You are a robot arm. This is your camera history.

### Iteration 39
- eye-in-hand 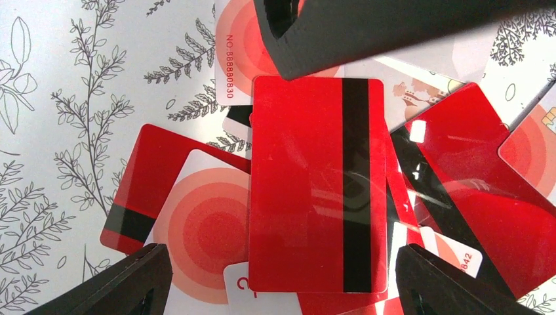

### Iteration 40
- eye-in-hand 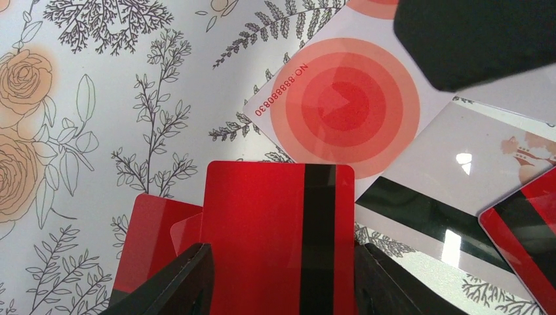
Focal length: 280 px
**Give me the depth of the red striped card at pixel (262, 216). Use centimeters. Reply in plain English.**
9.9 cm or so.

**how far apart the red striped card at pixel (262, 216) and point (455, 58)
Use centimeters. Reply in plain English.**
They're about 7.5 cm apart.

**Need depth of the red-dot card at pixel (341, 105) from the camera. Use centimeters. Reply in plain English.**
Close to 10.5 cm.

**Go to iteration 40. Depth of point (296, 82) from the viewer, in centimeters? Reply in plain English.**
About 10.8 cm.

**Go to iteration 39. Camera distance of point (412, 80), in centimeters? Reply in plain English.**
About 12.0 cm.

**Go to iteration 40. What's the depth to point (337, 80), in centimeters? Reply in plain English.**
It's about 10.7 cm away.

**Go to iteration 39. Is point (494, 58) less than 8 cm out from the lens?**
No

